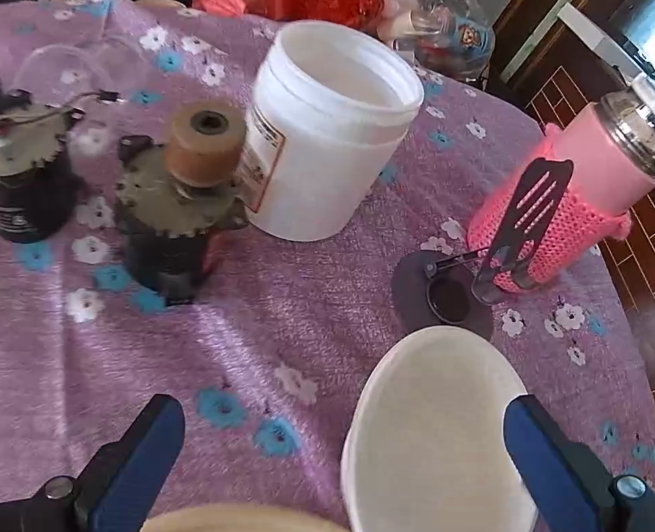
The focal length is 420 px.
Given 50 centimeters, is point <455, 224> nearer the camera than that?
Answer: yes
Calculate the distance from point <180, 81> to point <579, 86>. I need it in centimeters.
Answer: about 107.1 centimeters
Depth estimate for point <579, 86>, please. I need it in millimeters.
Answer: about 912 millimeters
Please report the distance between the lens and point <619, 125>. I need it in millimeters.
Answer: about 187 millimeters
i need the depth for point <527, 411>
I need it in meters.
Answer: about 0.095 meters
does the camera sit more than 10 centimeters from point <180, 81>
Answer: yes
